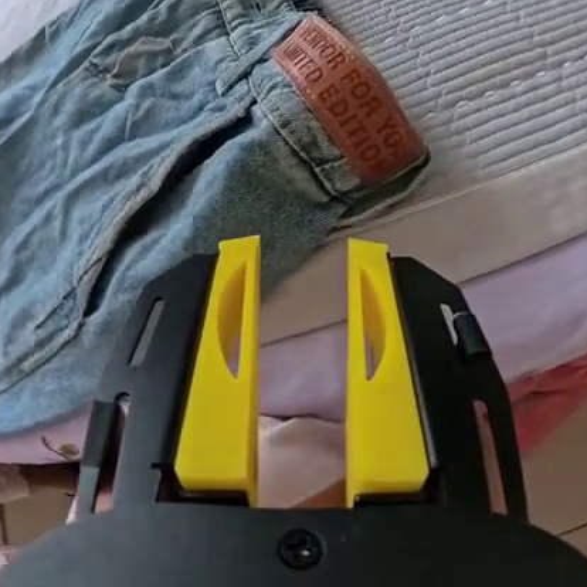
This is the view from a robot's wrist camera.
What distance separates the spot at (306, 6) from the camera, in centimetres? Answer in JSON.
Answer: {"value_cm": 26.2}
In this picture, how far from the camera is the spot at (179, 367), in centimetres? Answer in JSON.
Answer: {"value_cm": 7.9}
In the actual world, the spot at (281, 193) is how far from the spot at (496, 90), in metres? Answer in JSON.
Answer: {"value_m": 0.151}
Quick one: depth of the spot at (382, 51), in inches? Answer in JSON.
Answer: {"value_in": 9.5}
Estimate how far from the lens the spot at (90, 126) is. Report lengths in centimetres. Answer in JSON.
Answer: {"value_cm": 30.4}
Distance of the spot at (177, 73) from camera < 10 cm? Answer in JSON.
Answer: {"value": false}
